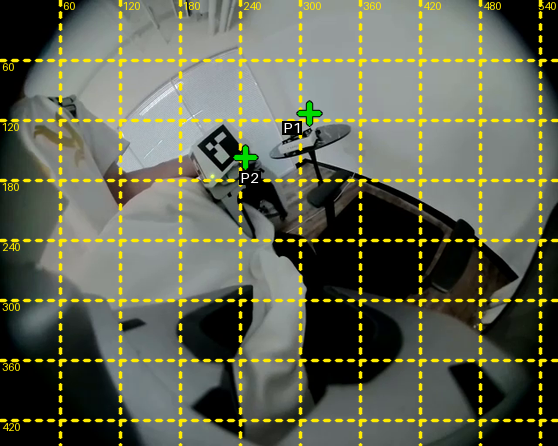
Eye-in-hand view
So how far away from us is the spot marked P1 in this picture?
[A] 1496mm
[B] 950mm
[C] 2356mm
A
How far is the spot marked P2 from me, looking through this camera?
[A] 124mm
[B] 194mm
B
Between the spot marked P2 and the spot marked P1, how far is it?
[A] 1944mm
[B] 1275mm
A
